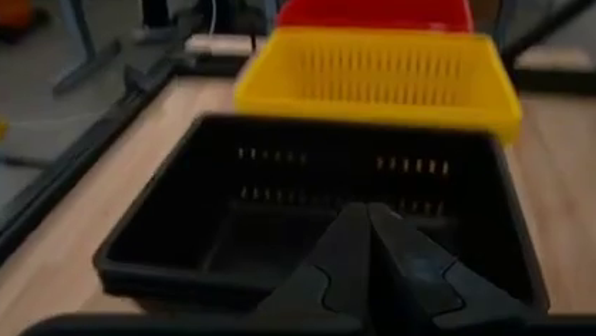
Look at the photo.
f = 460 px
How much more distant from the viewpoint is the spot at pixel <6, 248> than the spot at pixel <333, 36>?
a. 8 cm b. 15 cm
b. 15 cm
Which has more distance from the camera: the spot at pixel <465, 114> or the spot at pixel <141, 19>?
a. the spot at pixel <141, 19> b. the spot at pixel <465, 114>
a. the spot at pixel <141, 19>
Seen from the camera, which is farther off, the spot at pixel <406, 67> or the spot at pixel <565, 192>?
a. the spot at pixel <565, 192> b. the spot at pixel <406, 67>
a. the spot at pixel <565, 192>
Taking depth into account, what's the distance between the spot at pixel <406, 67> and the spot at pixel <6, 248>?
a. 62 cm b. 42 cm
b. 42 cm
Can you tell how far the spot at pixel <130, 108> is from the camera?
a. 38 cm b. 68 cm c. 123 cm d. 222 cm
b. 68 cm
